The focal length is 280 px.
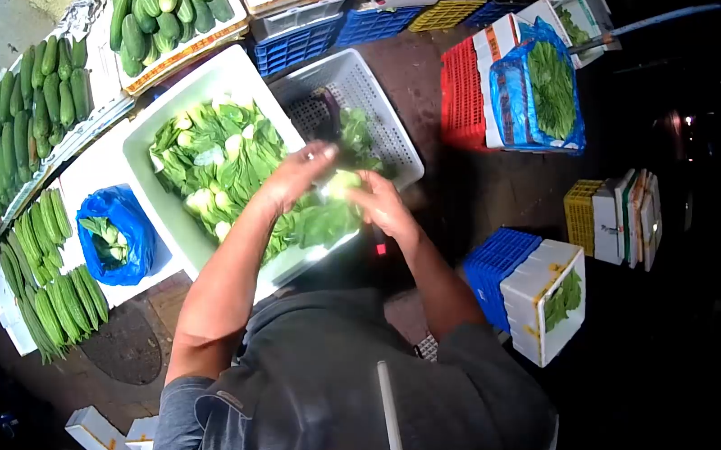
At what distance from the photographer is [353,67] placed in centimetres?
97.1

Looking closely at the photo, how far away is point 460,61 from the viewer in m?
1.239

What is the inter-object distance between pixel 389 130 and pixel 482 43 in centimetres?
66.0

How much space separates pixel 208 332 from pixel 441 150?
1471 mm

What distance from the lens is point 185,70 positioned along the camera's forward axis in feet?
2.222

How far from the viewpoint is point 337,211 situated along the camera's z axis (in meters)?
0.468

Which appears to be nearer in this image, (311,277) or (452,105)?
(311,277)

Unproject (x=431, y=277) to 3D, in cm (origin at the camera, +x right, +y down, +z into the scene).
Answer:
(11.9, 8.9, 45.0)

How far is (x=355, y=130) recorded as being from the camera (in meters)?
1.274

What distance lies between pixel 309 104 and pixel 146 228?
36.38 inches

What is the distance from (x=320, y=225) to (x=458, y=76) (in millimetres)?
1286

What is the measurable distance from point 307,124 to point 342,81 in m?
0.265

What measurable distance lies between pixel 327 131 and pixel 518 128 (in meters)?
0.866

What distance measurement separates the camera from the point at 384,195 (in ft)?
1.516

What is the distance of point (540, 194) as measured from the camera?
70.99 inches

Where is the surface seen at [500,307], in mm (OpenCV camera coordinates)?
(813, 493, 1414)

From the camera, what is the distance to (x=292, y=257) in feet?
2.430

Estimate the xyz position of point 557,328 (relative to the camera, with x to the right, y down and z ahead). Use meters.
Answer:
(1.228, 0.670, 1.316)

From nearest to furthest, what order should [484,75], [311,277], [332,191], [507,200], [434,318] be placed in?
1. [434,318]
2. [332,191]
3. [311,277]
4. [484,75]
5. [507,200]

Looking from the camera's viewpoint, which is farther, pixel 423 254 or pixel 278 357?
pixel 423 254

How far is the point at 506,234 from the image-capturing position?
1.574 m

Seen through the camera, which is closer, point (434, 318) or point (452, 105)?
point (434, 318)

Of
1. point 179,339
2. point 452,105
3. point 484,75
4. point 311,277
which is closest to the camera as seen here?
point 179,339
